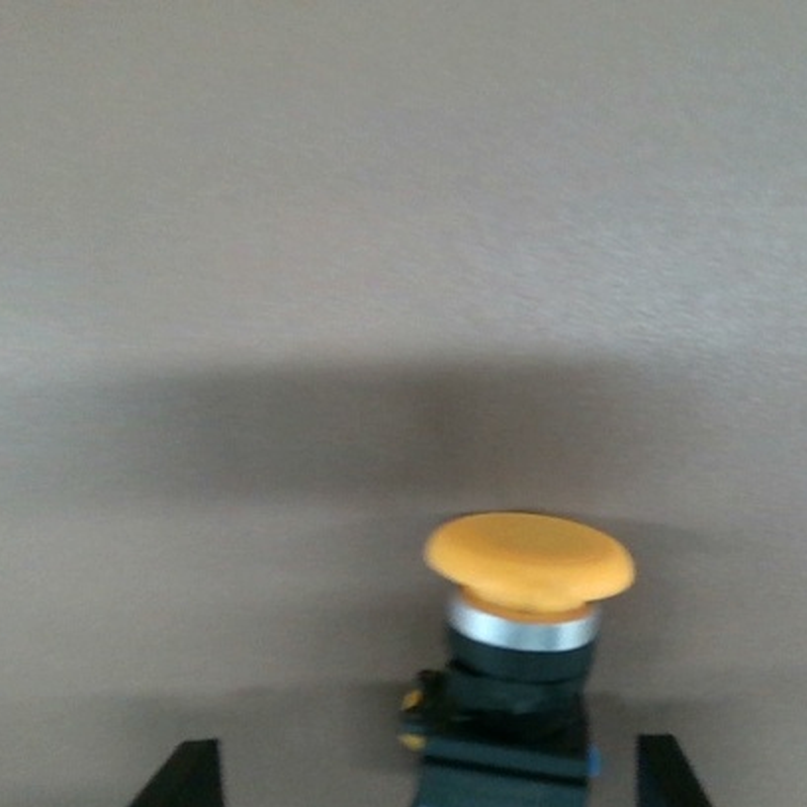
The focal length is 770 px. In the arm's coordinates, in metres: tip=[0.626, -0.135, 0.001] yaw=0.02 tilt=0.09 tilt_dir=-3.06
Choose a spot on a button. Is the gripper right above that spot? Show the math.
Button: at (513, 730)
Spot straight below the gripper: (429, 756)
Offset right in the image ≈ 0.018 m
Offset up in the image ≈ 0.015 m
Image right, in the arm's axes = (cos(yaw), sin(yaw)) = (cos(0.02), sin(0.02)) = (1.000, 0.020)
Image up, in the arm's axes = (-sin(yaw), cos(yaw)) = (-0.020, 1.000)
Move = offset right * image right + offset up * image up = 0.018 * (1.000, 0.020) + 0.015 * (-0.020, 1.000) = (0.018, 0.015) m
Goal = tip + move = (0.626, -0.135) + (0.018, 0.015) = (0.644, -0.120) m
Length of the move = sqrt(0.018^2 + 0.015^2) = 0.023 m
Lined up (within 0.02 m)? 0.023 >= 0.02, so no
